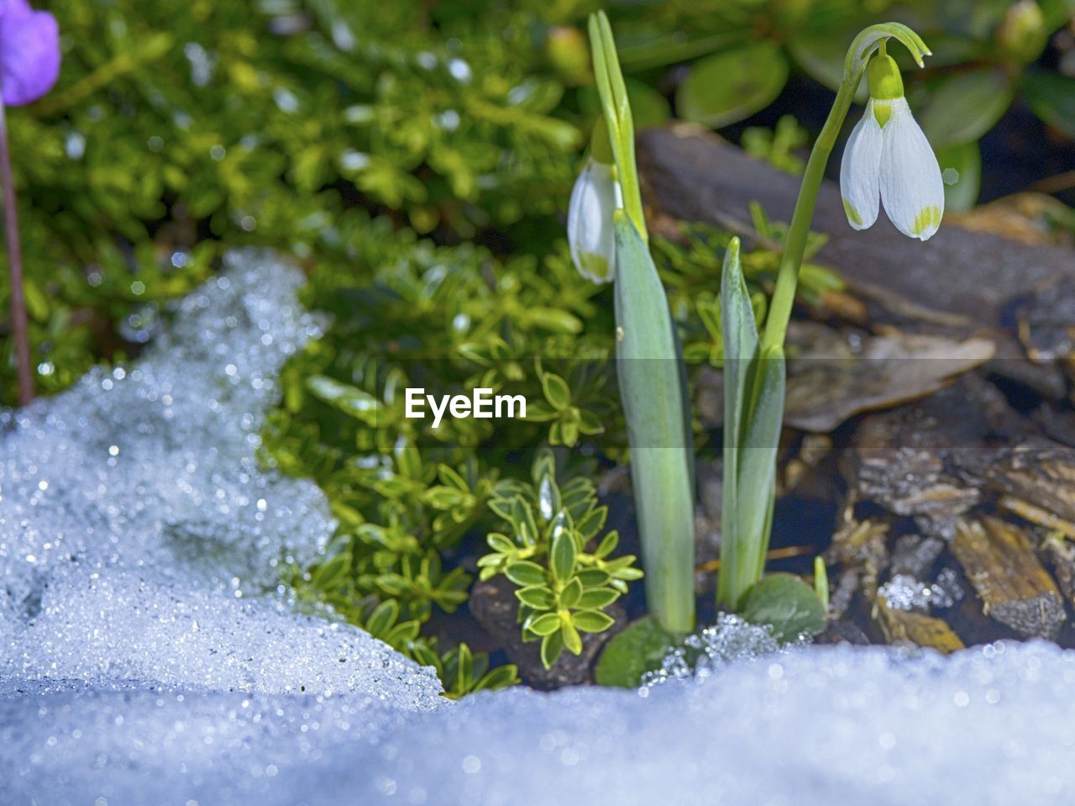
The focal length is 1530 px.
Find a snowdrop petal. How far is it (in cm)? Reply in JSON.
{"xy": [909, 176], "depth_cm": 23.7}
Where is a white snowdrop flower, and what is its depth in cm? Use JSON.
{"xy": [891, 160], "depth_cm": 23.7}
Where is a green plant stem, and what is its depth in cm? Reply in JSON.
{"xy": [804, 218], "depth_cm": 25.4}
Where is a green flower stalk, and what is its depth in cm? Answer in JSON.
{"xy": [641, 348], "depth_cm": 26.7}
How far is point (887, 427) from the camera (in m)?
0.324
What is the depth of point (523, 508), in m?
0.292
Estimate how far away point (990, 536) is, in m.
0.299
